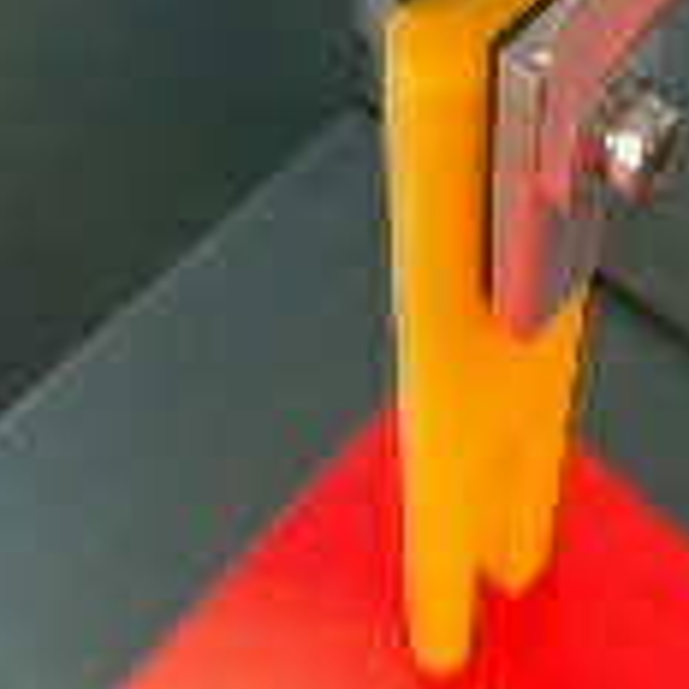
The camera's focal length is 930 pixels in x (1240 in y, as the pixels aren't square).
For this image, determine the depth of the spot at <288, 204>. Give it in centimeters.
37 cm
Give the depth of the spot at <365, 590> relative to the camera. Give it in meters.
0.22 m
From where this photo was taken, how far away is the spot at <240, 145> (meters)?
0.37 m
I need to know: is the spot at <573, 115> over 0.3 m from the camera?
no
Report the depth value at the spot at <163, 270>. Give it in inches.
14 in
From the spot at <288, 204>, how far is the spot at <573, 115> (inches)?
10 in
